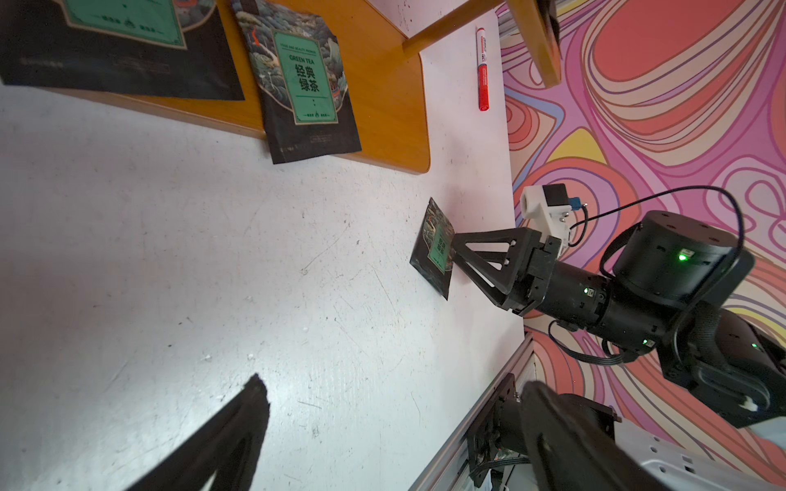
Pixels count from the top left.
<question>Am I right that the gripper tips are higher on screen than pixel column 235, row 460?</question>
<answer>yes</answer>
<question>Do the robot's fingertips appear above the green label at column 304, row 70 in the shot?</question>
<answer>no</answer>
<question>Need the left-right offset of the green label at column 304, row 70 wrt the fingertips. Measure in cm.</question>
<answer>5.8 to the left</answer>
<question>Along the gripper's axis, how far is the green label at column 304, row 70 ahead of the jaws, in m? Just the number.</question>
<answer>0.142</answer>
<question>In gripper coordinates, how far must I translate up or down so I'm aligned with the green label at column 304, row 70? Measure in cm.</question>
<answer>10.0 up</answer>
